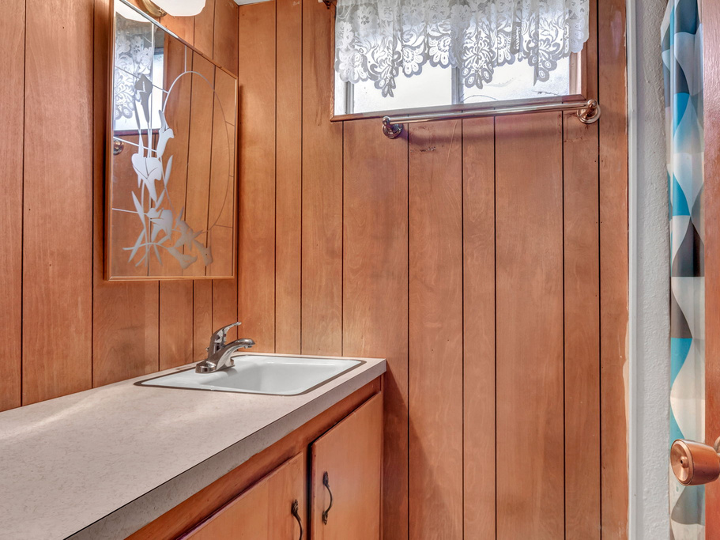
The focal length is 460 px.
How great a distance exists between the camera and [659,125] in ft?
4.61

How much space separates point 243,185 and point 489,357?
114 cm

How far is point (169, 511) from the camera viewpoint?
696 mm

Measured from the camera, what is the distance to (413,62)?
4.94 ft

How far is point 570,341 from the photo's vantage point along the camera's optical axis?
1515 mm

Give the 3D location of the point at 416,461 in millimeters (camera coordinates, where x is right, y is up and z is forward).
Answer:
(200, -680, 1643)

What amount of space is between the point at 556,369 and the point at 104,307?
1385 millimetres

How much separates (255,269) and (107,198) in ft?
2.15

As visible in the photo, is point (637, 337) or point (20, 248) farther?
point (637, 337)

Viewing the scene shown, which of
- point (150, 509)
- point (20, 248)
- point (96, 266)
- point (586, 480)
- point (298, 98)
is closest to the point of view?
point (150, 509)

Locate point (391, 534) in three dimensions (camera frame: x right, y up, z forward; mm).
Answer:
(114, -948, 1662)

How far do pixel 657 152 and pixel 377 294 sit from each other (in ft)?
3.31

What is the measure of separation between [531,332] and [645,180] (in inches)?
23.2

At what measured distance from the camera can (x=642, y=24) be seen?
55.5 inches

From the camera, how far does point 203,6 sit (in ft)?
5.10

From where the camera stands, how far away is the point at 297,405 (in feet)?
3.39

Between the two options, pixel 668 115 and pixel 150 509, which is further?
pixel 668 115

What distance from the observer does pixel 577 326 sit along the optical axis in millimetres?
1510

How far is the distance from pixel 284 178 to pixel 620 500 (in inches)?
63.1

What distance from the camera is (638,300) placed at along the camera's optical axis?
4.66 feet

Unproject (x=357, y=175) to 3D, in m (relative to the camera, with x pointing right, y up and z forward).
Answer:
(-0.01, 0.35, 1.72)

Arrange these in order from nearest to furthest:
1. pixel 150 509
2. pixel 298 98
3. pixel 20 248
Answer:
pixel 150 509
pixel 20 248
pixel 298 98

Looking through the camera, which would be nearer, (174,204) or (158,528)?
(158,528)
